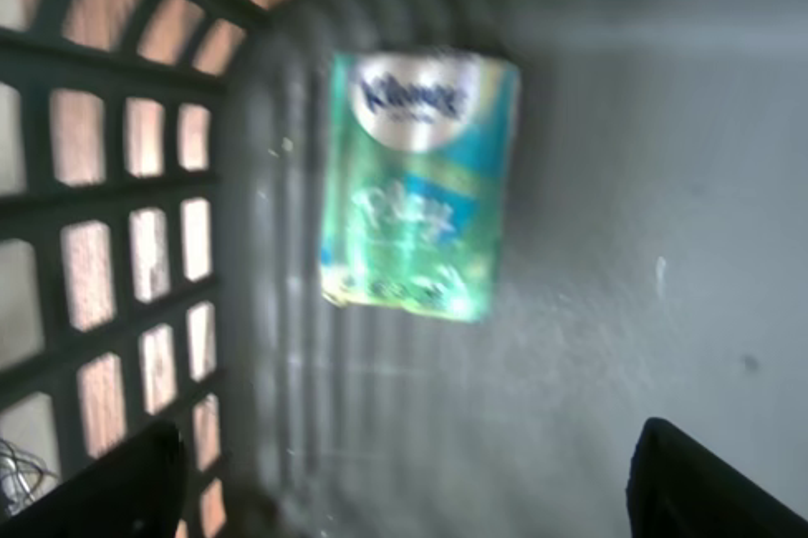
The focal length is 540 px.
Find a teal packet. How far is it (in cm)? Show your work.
Pixel: (424, 106)
Endpoints: (398, 306), (428, 53)
Size in the image = √((428 − 398)² + (306 − 53)²) = 255 px
Physical size ≈ 7.3 cm
Distance = focal length × physical size / size in the image = 540 × 7.3 / 255 = 15.5 cm
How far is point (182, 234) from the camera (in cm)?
16.6
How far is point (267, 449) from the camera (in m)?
0.217
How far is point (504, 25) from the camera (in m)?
0.163
